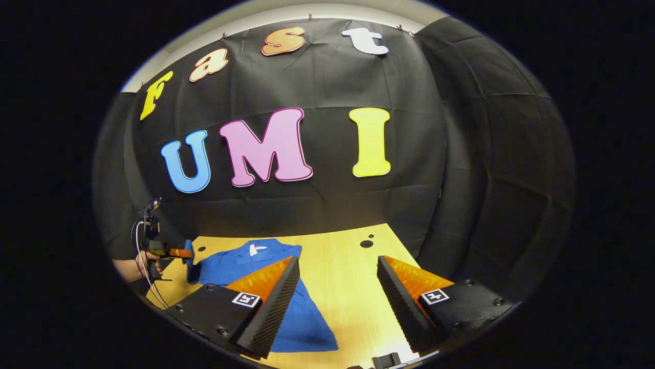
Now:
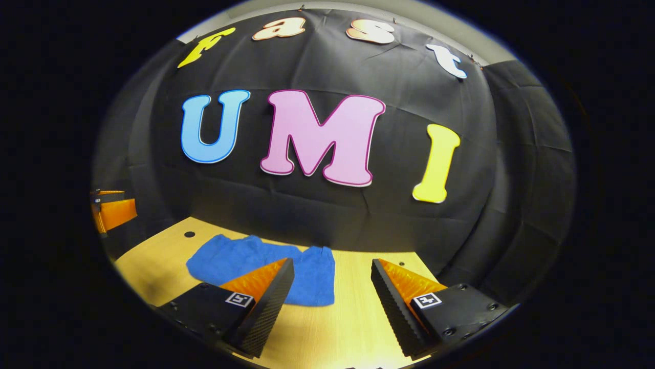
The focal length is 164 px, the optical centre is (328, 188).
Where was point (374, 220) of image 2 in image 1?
[330, 202]
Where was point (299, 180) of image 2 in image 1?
[261, 186]
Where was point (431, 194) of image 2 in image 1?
[372, 169]
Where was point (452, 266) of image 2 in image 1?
[433, 231]
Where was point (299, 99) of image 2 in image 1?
[240, 127]
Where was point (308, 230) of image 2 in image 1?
[285, 222]
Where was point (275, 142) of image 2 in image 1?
[236, 164]
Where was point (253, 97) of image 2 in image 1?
[209, 134]
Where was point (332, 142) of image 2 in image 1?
[273, 152]
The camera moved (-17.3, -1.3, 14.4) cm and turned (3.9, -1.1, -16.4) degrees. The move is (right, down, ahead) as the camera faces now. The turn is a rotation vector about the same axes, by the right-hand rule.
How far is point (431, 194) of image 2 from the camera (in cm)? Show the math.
Match in image 1: (372, 169)
Lens distortion: too large to triangulate
Depth ≈ 53.9 cm
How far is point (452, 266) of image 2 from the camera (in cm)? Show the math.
Match in image 1: (433, 231)
Lens distortion: too large to triangulate
Depth ≈ 59.6 cm
